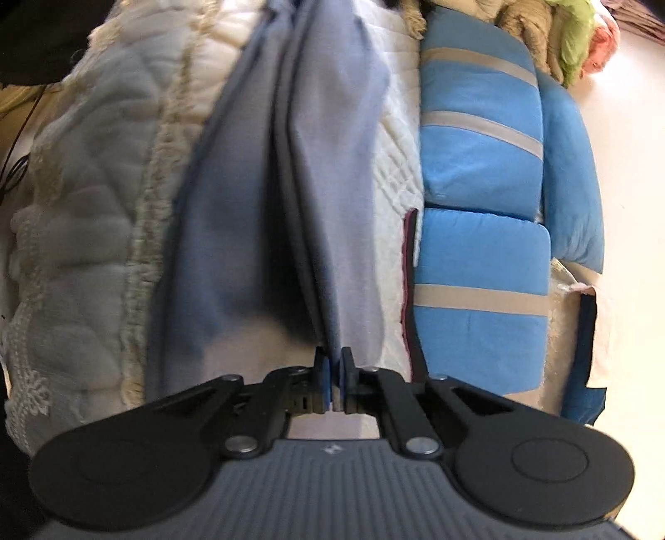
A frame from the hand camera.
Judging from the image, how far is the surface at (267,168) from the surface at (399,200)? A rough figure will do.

37 centimetres.

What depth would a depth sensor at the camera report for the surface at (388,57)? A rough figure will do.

40 centimetres.

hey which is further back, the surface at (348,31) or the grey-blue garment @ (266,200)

The surface at (348,31).

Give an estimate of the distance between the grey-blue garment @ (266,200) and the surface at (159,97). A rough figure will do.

8 centimetres.

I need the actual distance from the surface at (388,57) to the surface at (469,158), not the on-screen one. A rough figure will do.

29 centimetres.

